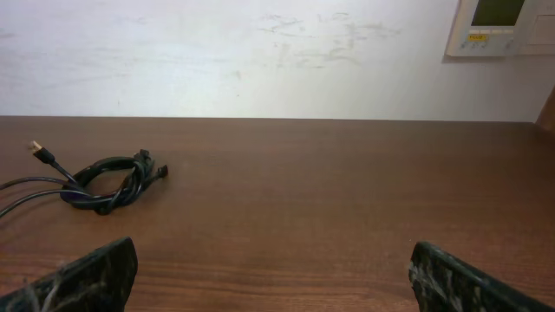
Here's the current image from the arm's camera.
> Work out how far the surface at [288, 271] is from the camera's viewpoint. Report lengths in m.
0.288
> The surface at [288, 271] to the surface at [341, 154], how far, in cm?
26.2
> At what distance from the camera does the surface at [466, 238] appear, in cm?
32.6
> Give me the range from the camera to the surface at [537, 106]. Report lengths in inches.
23.5
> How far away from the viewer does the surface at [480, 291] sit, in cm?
6.4
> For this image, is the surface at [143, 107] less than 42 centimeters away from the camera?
No.
